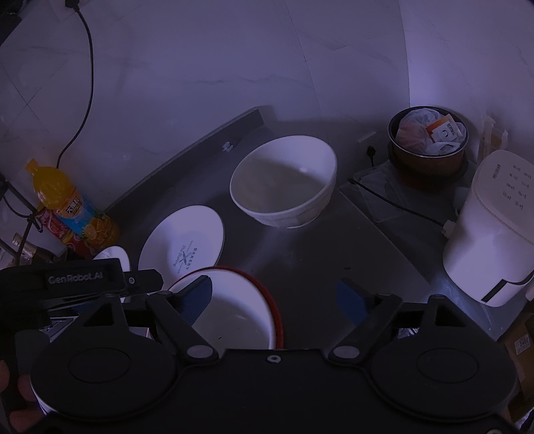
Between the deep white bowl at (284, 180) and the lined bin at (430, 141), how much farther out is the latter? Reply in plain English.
It's 10 cm farther away.
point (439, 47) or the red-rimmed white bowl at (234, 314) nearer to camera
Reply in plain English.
The red-rimmed white bowl at (234, 314) is closest.
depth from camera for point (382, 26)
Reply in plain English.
The camera is 49 cm from point (382, 26).
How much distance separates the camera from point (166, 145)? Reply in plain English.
Roughly 49 cm from the viewpoint.
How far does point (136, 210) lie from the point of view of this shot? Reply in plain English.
Depth: 53 cm.
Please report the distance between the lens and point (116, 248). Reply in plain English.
Looks like 42 cm.
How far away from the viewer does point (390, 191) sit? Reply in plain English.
The depth is 61 cm.
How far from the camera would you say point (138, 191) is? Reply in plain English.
51 cm from the camera.
